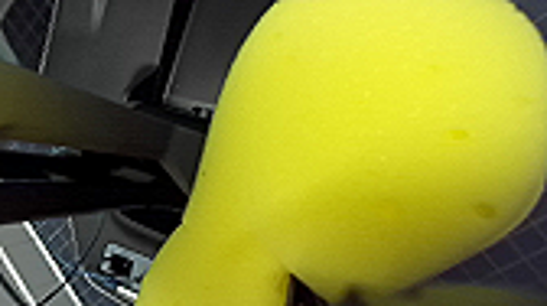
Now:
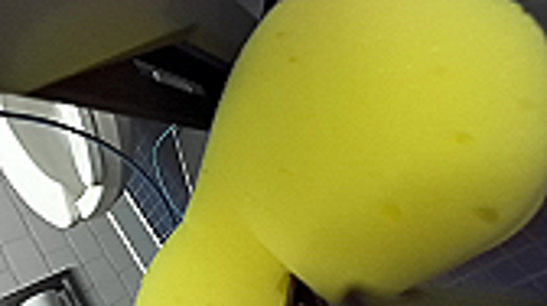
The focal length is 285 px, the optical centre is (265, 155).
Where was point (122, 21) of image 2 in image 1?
out of view
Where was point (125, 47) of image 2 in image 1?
out of view
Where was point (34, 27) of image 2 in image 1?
out of view
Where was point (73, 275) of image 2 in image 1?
out of view
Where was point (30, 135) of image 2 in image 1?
out of view
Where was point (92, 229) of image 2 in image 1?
out of view
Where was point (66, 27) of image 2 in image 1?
out of view
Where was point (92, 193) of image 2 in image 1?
out of view
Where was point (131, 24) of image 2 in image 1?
out of view
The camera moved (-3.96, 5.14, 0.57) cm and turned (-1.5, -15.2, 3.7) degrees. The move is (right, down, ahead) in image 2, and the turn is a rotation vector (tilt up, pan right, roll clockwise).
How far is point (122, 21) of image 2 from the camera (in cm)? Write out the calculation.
Match in image 1: out of view, so can't triangulate
Depth by eye ≈ 10.7 cm
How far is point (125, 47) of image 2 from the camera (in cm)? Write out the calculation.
Match in image 1: out of view, so can't triangulate
Depth by eye ≈ 11.4 cm
